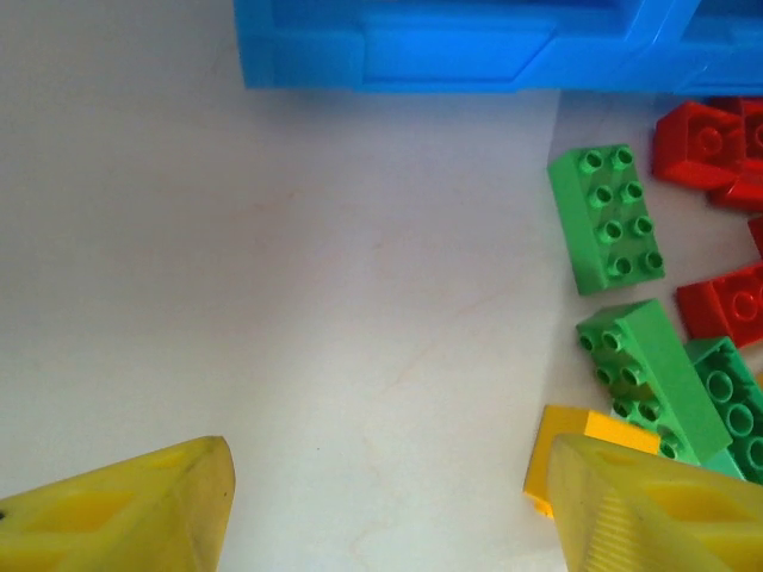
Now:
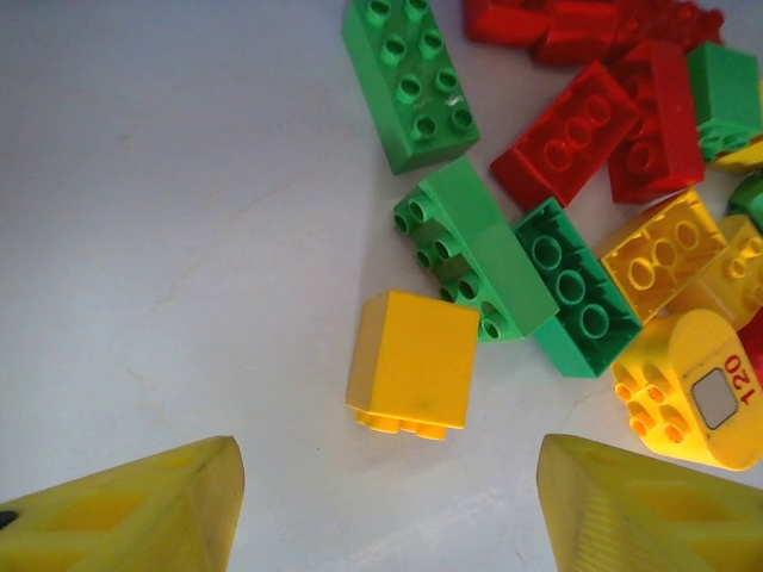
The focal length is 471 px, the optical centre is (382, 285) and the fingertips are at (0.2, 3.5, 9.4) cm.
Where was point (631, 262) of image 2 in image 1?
out of view
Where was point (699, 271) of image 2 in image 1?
out of view
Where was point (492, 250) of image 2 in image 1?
[678, 385]
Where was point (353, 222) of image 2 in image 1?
[542, 334]
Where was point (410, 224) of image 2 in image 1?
[596, 346]
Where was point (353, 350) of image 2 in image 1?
[533, 446]
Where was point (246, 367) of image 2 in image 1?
[448, 447]
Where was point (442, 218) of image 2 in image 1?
[635, 352]
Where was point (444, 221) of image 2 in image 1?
[636, 354]
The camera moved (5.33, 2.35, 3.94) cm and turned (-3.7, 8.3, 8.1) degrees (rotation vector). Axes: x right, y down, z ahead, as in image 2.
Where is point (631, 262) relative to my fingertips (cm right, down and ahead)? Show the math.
Match in image 1: out of view, so can't triangulate
Depth by eye ≈ 18.6 cm
Right of the camera = (x - centre x) × depth / focal length = (631 - 382) × 18.6 / 471 = 9.8 cm
Down from the camera = (y - centre y) × depth / focal length = (262 - 285) × 18.6 / 471 = -0.9 cm
Offset = (right, down, depth) - fingertips = (9.8, -0.9, 18.6) - (0.2, 3.5, 9.4) = (9.6, -4.4, 9.2) cm
Would the fingertips close on that exact spot? no
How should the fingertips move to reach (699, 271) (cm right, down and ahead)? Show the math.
Match in image 1: out of view, so can't triangulate
Depth by eye ≈ 19.6 cm
Right of the camera ≈ 13.4 cm
Down from the camera ≈ -0.6 cm
Offset = (right, down, depth) - fingertips = (13.4, -0.6, 19.6) - (0.2, 3.5, 9.4) = (13.2, -4.1, 10.2) cm
Would the fingertips close on that exact spot? no
